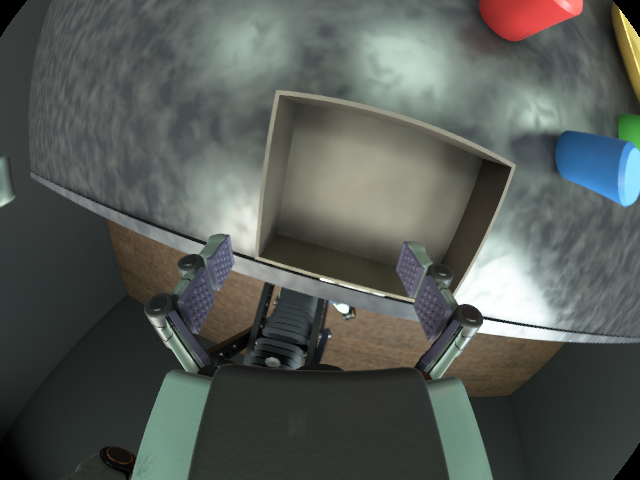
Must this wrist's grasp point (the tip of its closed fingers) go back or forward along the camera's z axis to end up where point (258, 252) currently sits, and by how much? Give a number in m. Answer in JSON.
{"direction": "forward", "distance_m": 0.040}

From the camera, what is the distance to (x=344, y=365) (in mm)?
1791

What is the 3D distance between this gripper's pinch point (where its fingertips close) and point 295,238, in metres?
0.085

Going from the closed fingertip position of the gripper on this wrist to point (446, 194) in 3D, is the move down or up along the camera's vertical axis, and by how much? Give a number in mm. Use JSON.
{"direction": "up", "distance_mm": 47}

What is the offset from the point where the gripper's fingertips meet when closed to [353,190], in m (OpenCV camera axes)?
(0.031, -0.050, 0.050)

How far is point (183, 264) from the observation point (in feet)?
0.330

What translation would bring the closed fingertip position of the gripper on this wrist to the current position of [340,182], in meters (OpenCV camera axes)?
(0.020, -0.056, 0.049)

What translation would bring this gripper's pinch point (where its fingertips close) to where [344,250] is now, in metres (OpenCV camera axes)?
(0.026, 0.002, 0.077)

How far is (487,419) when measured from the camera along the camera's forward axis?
1528 mm

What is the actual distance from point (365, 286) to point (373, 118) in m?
0.135

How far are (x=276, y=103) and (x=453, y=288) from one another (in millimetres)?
193

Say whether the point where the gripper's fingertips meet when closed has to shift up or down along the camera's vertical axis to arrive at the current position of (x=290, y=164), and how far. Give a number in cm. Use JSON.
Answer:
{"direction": "up", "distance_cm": 7.3}

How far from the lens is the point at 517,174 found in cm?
17.1

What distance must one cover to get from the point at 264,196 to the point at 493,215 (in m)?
0.168

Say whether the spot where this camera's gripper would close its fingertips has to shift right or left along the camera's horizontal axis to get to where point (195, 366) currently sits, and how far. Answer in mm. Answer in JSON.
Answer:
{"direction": "left", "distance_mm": 40}

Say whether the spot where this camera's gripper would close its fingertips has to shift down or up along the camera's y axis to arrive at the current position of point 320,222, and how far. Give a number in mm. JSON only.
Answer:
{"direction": "up", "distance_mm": 24}

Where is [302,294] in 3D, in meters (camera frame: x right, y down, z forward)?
(-0.063, 0.197, 0.807)

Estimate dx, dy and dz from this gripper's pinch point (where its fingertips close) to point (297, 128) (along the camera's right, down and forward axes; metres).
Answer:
(-0.017, -0.101, 0.035)

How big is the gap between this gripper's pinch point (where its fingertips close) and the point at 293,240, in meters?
0.081

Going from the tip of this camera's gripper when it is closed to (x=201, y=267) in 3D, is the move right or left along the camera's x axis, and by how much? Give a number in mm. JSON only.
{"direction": "left", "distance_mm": 56}
